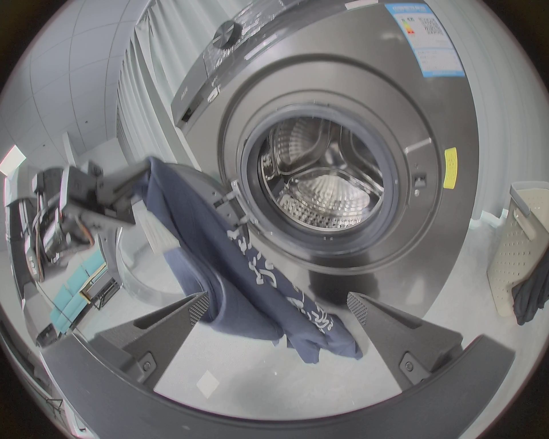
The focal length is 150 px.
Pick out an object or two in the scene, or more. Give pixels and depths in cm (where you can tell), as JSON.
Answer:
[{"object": "hanging shirt", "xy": [257, 274], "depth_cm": 18.1}, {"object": "basket", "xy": [523, 246]}]

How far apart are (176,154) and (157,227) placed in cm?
134.0

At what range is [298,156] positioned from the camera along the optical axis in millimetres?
553

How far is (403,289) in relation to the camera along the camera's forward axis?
26.6 centimetres

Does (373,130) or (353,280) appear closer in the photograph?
(373,130)

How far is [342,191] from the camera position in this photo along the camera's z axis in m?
0.534

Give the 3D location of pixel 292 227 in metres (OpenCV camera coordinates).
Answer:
(0.050, 0.022, 0.430)

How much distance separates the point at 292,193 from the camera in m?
0.658

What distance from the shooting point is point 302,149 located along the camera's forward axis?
52.8 cm

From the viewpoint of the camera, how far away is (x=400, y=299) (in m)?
0.287

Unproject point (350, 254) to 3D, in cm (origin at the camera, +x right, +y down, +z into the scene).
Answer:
(16.9, 7.9, 30.4)

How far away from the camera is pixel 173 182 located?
0.132 meters

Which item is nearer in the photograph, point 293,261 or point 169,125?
point 293,261

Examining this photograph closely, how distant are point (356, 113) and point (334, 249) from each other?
0.891ft

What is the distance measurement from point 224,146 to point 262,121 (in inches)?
5.10

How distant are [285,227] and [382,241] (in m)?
0.247

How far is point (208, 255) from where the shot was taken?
15.3 centimetres
